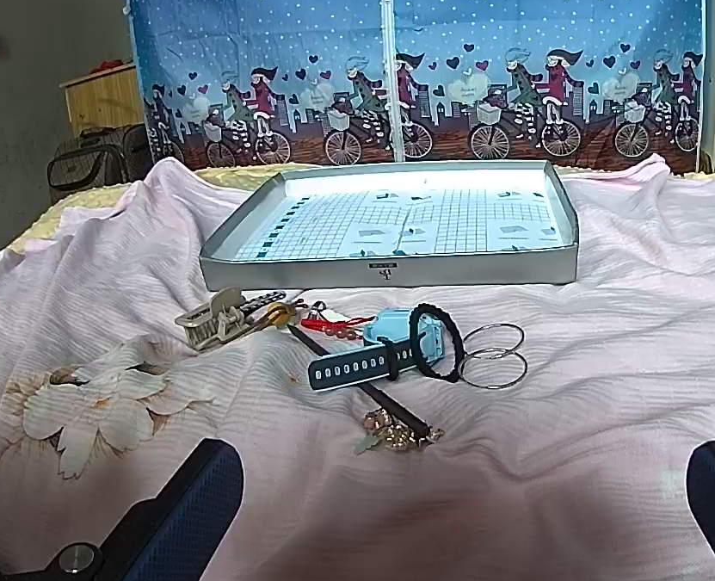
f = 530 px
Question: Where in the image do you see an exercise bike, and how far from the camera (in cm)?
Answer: Not visible.

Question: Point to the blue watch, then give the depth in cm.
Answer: (389, 353), 31cm

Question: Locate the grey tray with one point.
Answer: (389, 273)

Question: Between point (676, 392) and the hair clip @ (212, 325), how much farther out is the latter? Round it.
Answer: 14cm.

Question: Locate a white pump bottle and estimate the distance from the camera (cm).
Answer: White pump bottle not found.

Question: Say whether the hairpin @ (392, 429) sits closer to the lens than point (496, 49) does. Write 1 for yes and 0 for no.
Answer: 1

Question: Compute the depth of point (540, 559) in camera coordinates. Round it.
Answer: 19cm.

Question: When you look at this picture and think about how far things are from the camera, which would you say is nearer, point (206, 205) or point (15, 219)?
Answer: Point (206, 205).

